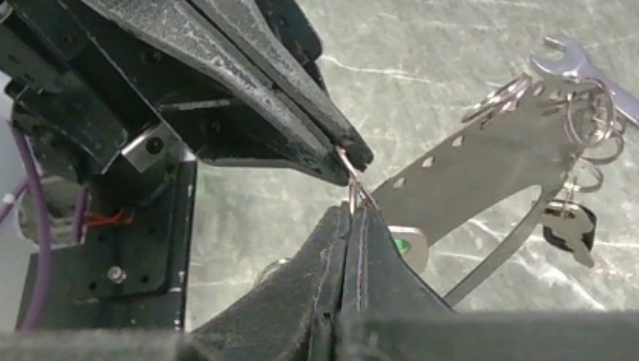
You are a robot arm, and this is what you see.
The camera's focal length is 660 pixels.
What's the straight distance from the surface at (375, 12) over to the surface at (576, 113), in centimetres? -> 45.9 centimeters
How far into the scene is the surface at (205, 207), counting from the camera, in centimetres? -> 53.8 centimeters
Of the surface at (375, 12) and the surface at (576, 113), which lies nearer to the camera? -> The surface at (576, 113)
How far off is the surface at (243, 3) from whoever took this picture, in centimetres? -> 17.6 centimeters
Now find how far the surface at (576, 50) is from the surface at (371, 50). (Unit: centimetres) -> 17.9 centimeters
